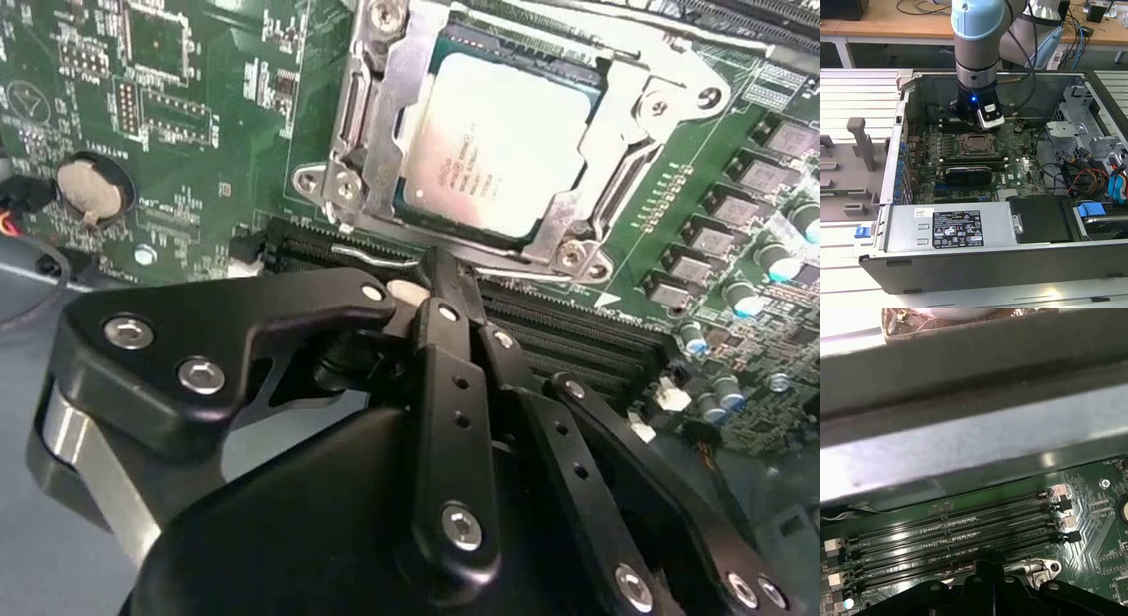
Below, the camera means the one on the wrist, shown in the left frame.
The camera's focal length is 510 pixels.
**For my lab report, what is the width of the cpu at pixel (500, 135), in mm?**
~45mm

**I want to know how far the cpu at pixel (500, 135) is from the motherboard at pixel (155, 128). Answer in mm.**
~101mm

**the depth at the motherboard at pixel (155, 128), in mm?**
~149mm

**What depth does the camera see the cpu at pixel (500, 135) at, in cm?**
~13.0cm

